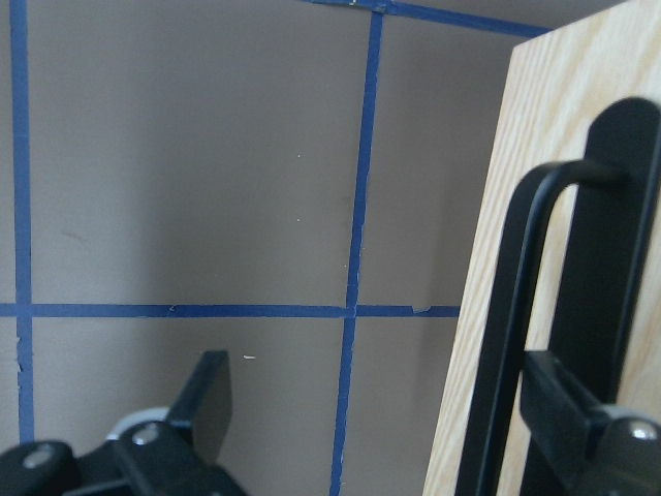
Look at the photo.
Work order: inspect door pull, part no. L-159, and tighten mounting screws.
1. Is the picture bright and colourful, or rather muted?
Rather muted, with soft shadows
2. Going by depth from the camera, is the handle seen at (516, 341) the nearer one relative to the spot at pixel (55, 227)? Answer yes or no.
yes
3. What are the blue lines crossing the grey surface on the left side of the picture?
Strips of blue tape
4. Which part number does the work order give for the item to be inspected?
L-159
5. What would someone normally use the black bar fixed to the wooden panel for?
It is normally gripped to pull or push something open or closed.
